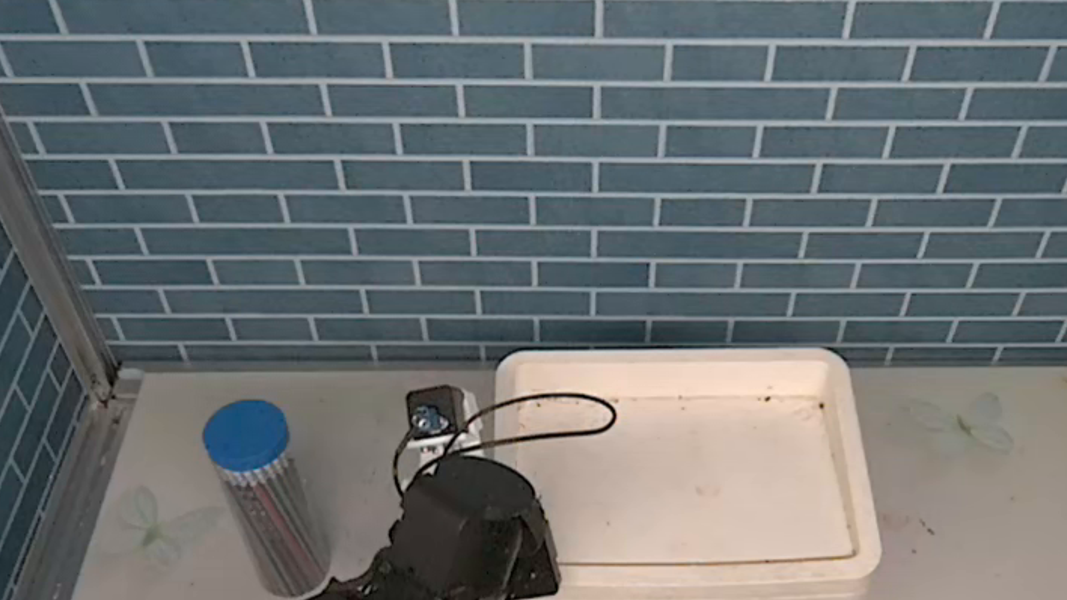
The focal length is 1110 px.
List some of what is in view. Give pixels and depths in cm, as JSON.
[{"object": "blue-lid clear straw canister", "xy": [249, 437], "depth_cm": 90.3}]
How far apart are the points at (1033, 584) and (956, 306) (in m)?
0.32
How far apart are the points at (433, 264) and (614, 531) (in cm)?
49.0
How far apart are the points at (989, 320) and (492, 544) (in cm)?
84.0
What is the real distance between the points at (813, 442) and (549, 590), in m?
0.26
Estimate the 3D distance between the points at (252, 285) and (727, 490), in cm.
63.0
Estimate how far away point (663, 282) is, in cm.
118.6
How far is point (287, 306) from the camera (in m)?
1.21
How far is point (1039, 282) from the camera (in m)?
1.19
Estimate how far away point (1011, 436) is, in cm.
118.7
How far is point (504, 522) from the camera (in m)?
0.59
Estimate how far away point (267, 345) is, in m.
1.27
